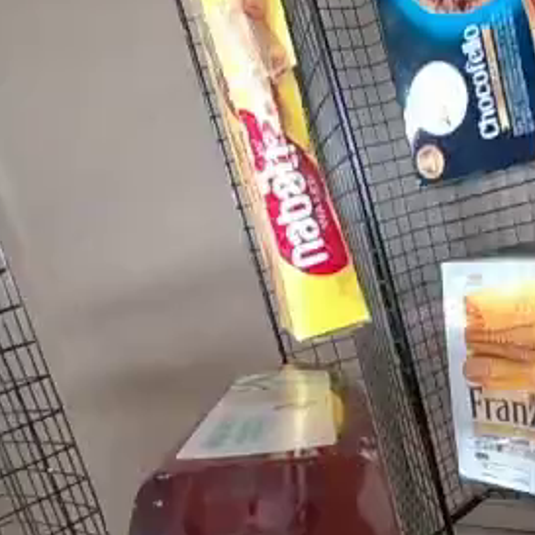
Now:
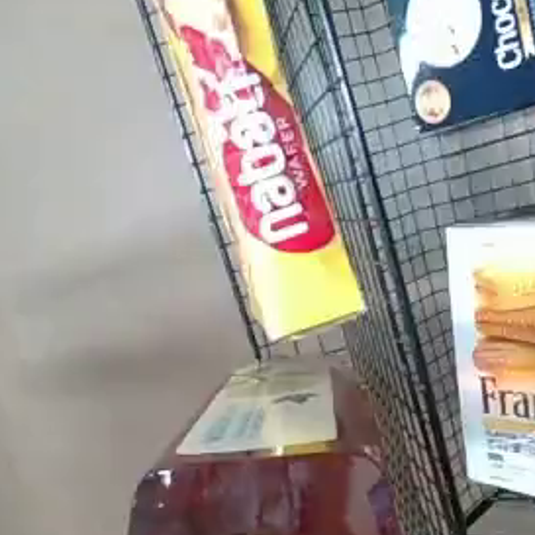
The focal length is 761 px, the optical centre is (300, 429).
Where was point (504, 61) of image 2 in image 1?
[485, 132]
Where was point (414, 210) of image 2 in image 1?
[417, 248]
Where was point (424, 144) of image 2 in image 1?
[424, 194]
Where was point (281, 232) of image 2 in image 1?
[308, 259]
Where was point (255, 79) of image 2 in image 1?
[292, 148]
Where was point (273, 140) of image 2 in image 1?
[304, 192]
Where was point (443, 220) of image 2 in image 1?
[441, 257]
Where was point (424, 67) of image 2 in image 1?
[423, 134]
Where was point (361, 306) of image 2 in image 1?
[368, 320]
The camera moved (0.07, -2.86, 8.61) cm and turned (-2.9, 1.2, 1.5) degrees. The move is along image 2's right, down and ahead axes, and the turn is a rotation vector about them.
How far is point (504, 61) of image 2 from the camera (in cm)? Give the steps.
Same point in image 1: (485, 132)
Lens distortion: small
Corrected for the turn = (485, 132) rotated by (2.9, -1.2, -1.5) degrees = (464, 84)
Parallax in x = 464 - 504 = -40 px
Pixels from centre = 464 - 300 = 164 px
Depth = (focal length * move right - pixels from centre * move ahead) / parallax = (761 * 0.07 - 164 * 8.61) / (-40) = (53.27 - 1412.04) / (-40) = -1358.77 / (-40) = 34.0 cm
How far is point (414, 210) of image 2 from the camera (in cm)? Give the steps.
Same point in image 1: (417, 248)
Lens distortion: small
Corrected for the turn = (417, 248) rotated by (2.9, -1.2, -1.5) degrees = (397, 205)
Parallax in x = 397 - 414 = -17 px
Pixels from centre = 397 - 300 = 97 px
Depth = (focal length * move right - pixels from centre * move ahead) / parallax = (761 * 0.07 - 97 * 8.61) / (-17) = (53.27 - 835.17) / (-17) = -781.9 / (-17) = 46.0 cm
